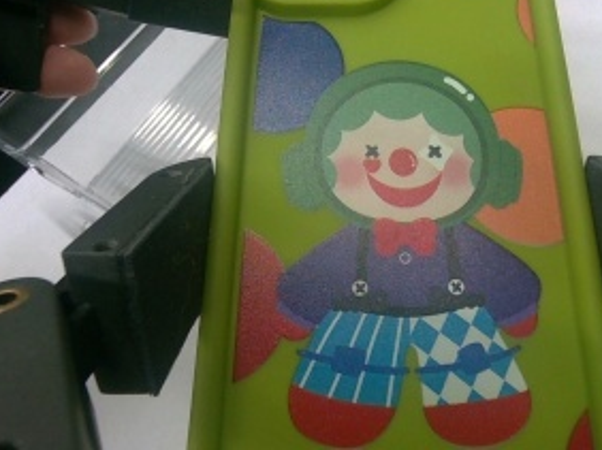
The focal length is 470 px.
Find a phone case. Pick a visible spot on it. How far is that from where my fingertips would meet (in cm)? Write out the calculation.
Where the fingertips would meet: at (401, 221), depth ≈ 11.2 cm
Phone case: at (404, 331), depth ≈ 8.3 cm
Ahead = object depth - fingertip depth = 8.3 - 11.2 = -2.9 cm
Right of the fingertips ≈ -0.2 cm
Down from the fingertips ≈ 1.8 cm
Distance = √(ahead² + right² + down²) = √((-2.9)² + (-0.2)² + 1.8²) = 3.4 cm
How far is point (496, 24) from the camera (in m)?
0.098
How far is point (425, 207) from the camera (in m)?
0.089
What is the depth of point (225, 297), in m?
0.084
